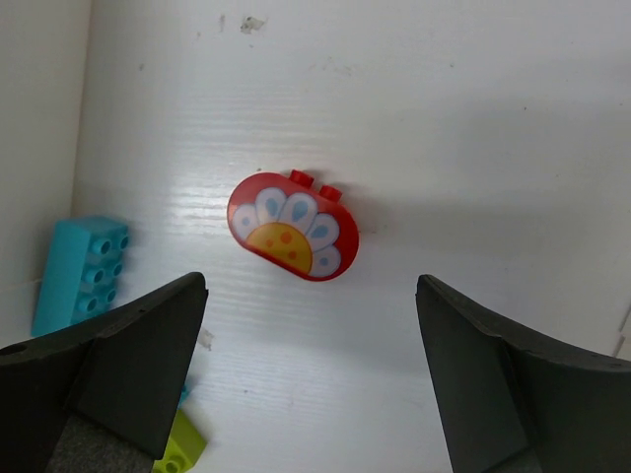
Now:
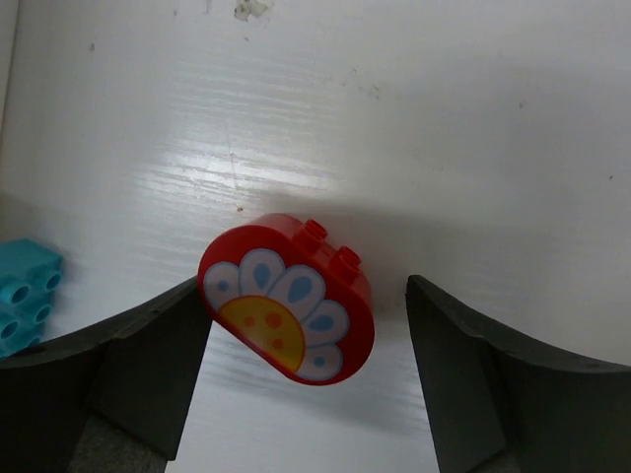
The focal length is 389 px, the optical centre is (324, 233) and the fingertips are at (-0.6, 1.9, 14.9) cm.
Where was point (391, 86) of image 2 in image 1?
[360, 65]
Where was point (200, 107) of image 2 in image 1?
[221, 99]
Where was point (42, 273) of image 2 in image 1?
[117, 234]
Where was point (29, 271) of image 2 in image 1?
[108, 231]
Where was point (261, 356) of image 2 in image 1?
[283, 267]
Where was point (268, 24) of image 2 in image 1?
[266, 34]
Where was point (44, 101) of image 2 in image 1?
[109, 111]
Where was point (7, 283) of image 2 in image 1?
[95, 239]
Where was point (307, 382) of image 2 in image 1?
[318, 279]
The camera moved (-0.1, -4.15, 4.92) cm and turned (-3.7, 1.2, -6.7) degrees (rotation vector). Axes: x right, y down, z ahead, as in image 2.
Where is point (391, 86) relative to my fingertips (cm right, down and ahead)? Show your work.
Same point in image 1: (360, 65)
Lens distortion: small
Without the rotation = (360, 65) rotated by (3.7, -1.2, 6.7) degrees = (374, 40)
Shift in y = 40 − 86 = -46 px
Pixels from centre = 40 − 233 = -193 px
Depth = (focal length × move down − pixels from centre × move ahead) ÷ shift = (389 × (-4.15) − (-193) × 4.92) ÷ (-46) = (-1614.35 − (-949.56)) ÷ (-46) = -664.79 ÷ (-46) = 14.5 cm
Right of the camera = (x − centre x) × depth ÷ focal length = (391 − 324) × 14.5 ÷ 389 = 2.5 cm
Down from the camera = (y − centre y) × depth ÷ focal length = (86 − 233) × 14.5 ÷ 389 = -5.5 cm
From the fingertips = (right, down, depth) − fingertips = (2.5, -5.5, 14.5) − (-0.6, 1.9, 14.9) = (3.1, -7.4, -0.4) cm
Between the fingers? no
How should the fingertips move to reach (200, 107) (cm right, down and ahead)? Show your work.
Same point in image 1: (221, 99)
Lens distortion: small
Without the rotation = (221, 99) rotated by (3.7, -1.2, 6.7) degrees = (228, 57)
Shift in y = 57 − 107 = -50 px
Pixels from centre = 57 − 233 = -176 px
Depth = (focal length × move down − pixels from centre × move ahead) ÷ shift = (389 × (-4.15) − (-176) × 4.92) ÷ (-50) = (-1614.35 − (-865.92)) ÷ (-50) = -748.43 ÷ (-50) = 15.0 cm
Right of the camera = (x − centre x) × depth ÷ focal length = (200 − 324) × 15.0 ÷ 389 = -4.8 cm
Down from the camera = (y − centre y) × depth ÷ focal length = (107 − 233) × 15.0 ÷ 389 = -4.9 cm
From the fingertips = (right, down, depth) − fingertips = (-4.8, -4.9, 15.0) − (-0.6, 1.9, 14.9) = (-4.2, -6.8, 0.1) cm
Between the fingers? no
